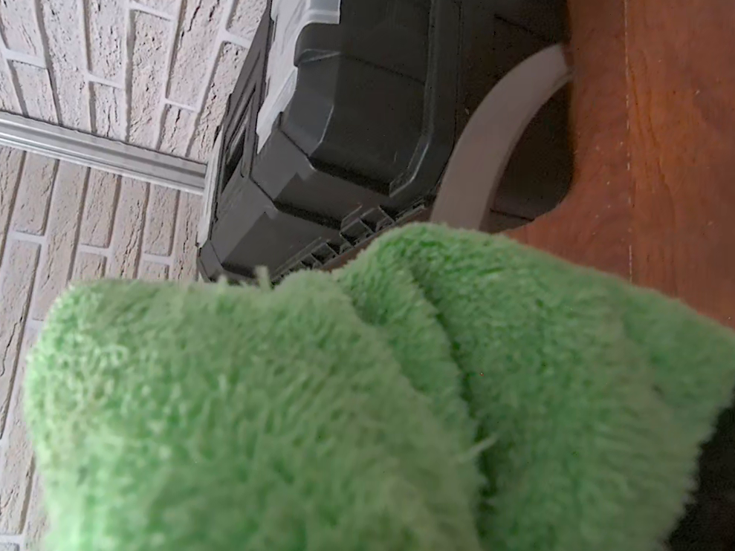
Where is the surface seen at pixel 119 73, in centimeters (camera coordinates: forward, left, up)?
(56.9, 29.8, 22.4)

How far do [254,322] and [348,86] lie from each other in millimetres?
230

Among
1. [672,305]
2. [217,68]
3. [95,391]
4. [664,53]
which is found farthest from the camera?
[217,68]

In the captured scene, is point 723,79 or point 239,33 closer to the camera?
point 723,79

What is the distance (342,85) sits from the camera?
267 millimetres

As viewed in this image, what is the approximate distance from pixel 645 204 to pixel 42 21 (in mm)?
569

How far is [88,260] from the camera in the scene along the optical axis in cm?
69.3

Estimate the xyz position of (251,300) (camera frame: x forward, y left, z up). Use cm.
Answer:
(6.2, 1.5, -0.3)

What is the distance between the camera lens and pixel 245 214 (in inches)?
15.05

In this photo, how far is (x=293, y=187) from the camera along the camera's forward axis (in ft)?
1.034

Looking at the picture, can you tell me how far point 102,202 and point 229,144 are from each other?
35.2cm

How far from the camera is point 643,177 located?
0.293 metres

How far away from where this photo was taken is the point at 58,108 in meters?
0.640

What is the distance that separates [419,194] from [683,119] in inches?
5.16

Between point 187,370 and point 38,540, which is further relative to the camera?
point 38,540

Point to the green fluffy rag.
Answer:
(260,482)

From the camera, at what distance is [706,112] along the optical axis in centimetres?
27.1

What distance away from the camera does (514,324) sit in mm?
71
